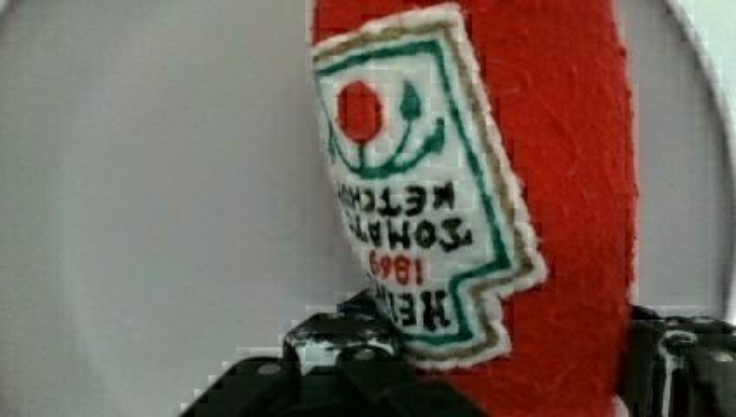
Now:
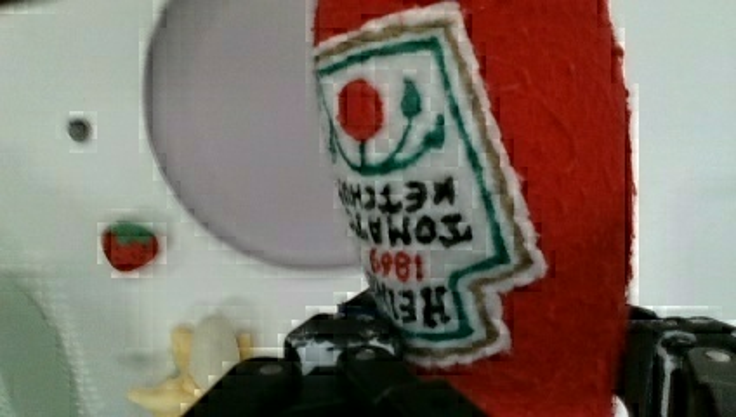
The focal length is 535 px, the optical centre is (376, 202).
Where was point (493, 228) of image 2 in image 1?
moved
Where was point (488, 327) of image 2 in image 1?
moved
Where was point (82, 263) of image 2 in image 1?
out of view
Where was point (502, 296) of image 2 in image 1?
moved
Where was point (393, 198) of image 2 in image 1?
moved
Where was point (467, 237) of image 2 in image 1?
moved
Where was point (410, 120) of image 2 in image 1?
moved
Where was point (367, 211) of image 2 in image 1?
moved
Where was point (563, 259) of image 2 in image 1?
moved
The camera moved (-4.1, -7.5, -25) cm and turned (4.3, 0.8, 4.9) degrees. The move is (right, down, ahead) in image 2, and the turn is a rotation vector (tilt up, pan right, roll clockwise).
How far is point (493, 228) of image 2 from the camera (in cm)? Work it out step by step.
Same point in image 1: it moved, so can't triangulate
Depth: about 11.0 cm
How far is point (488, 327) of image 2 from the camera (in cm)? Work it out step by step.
Same point in image 1: it moved, so can't triangulate
Depth: about 11.6 cm
